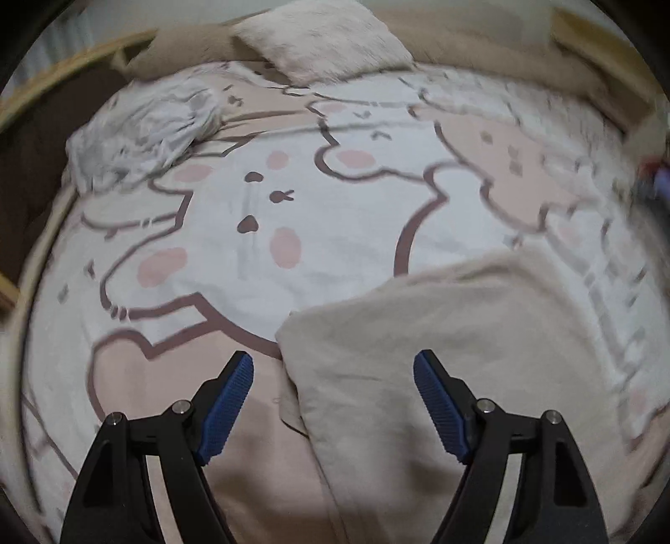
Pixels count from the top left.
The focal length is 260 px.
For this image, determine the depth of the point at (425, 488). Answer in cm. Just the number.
11.2
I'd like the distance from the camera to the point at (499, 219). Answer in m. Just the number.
0.221
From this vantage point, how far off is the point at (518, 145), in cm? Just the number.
30.1
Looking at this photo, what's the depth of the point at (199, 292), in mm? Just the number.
198
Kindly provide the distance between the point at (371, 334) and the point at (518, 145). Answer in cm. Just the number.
42.0
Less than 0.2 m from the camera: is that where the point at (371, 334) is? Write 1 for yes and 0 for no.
1
